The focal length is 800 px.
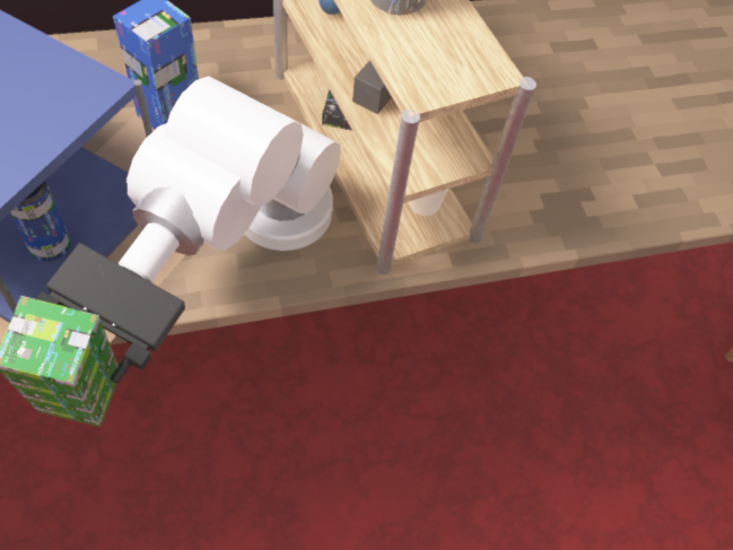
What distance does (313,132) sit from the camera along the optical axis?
105.6 centimetres

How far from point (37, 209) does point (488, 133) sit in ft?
2.255

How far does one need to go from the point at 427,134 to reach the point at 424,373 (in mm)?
1115

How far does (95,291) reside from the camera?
861 mm

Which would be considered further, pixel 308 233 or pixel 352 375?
pixel 352 375

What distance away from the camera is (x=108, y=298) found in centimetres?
86.1

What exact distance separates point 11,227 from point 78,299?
1.094ft

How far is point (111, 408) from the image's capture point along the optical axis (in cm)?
198.0

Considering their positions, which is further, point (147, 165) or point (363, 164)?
point (363, 164)

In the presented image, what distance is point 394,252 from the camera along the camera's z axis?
1149 mm

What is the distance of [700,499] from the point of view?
196.5cm

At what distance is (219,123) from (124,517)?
1.263 metres

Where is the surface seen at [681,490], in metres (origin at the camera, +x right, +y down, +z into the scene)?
(0.789, 0.540, 1.974)

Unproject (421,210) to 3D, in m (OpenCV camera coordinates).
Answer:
(0.081, -0.095, 1.174)

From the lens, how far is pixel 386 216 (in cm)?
103.1

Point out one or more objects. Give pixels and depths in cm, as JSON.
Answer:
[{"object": "box", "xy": [157, 53], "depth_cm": 110.1}, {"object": "can", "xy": [42, 225], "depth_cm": 102.8}]

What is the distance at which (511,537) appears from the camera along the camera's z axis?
1.886 metres
